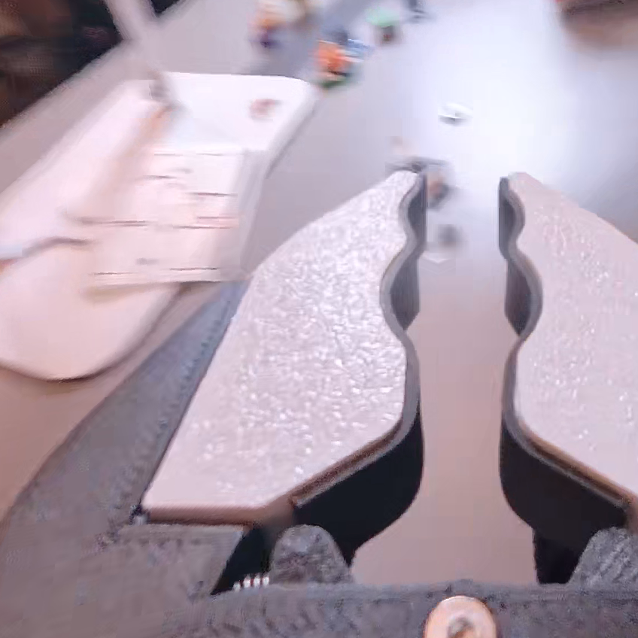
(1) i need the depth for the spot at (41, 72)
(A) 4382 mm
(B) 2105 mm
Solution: (B)
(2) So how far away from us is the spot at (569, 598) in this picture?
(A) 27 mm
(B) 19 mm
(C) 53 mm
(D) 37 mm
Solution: (C)
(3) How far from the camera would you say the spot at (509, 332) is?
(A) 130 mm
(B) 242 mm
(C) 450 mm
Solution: (B)
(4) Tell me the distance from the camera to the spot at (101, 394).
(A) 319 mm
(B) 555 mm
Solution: (A)
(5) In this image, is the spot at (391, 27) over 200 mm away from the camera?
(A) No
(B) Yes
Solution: (B)
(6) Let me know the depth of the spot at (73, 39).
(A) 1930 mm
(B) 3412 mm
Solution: (A)
